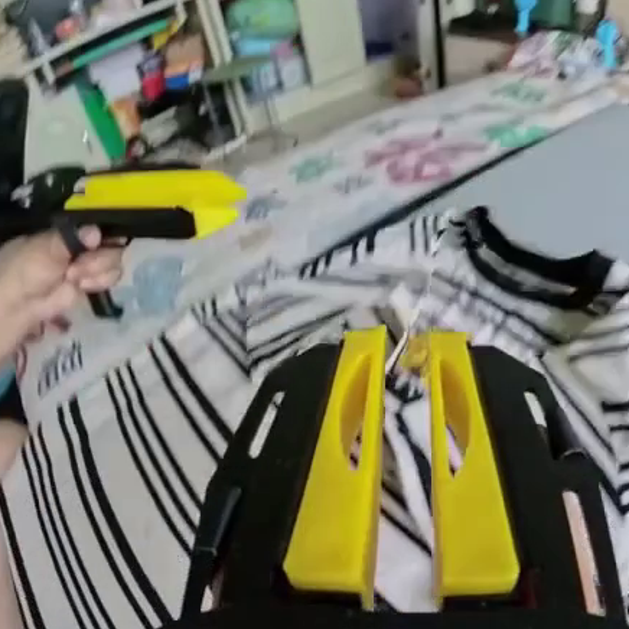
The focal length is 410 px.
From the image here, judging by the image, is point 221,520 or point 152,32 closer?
point 221,520

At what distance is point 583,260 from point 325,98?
2.585 meters

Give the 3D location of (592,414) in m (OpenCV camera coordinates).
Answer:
(0.258, 0.094, 0.313)

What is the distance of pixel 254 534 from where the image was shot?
0.218 ft

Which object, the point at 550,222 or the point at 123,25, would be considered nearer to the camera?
the point at 550,222

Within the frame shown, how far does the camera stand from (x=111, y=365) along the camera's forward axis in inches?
21.87

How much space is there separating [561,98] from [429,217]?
75.0cm

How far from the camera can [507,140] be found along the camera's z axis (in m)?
0.753

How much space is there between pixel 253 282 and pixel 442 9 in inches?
80.22

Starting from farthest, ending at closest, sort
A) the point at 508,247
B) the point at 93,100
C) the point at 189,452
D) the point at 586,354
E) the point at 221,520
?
the point at 93,100 → the point at 508,247 → the point at 189,452 → the point at 586,354 → the point at 221,520

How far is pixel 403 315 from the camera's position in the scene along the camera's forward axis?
465 mm

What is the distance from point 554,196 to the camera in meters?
0.570

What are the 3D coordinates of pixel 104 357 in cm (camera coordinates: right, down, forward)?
(-31.6, 5.9, 57.5)

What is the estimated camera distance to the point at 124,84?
2.183 metres

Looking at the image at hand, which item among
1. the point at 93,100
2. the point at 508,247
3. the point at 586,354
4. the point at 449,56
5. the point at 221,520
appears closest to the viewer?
the point at 221,520

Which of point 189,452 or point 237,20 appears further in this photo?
point 237,20

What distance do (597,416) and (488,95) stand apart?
101.0 cm

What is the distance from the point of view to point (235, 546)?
0.065 meters

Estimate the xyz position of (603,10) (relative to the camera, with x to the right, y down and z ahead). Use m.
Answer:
(1.261, -1.495, 1.275)

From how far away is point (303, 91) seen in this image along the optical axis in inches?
98.41

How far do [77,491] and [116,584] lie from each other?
132mm

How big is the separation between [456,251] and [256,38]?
237.0cm

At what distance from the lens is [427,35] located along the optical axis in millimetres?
1914
